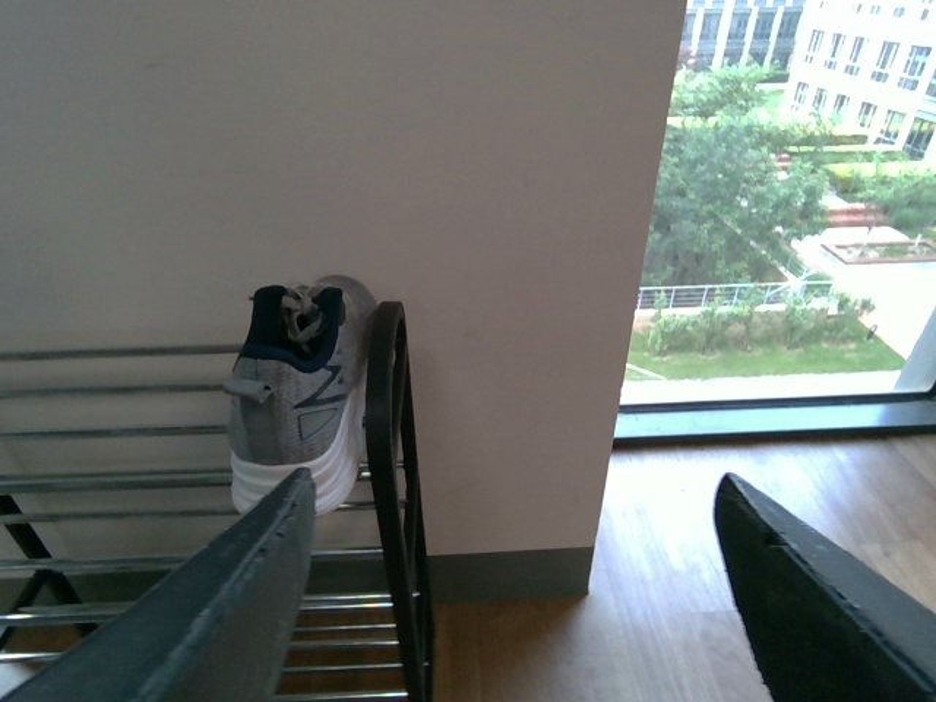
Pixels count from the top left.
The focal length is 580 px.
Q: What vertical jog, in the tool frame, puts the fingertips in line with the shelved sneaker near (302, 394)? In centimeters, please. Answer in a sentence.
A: The TCP, moving up or down in the gripper frame to center on the shelved sneaker near (302, 394), needs to go 12 cm down.
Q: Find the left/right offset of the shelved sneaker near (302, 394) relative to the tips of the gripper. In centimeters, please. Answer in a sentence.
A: Centering the tool tip on the shelved sneaker near (302, 394) calls for a sideways translation of 11 cm left.
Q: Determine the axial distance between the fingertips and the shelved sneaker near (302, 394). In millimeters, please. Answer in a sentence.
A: Counting only the direction the gripper points, the shelved sneaker near (302, 394) is ahead of the jaw tips by 210 mm.
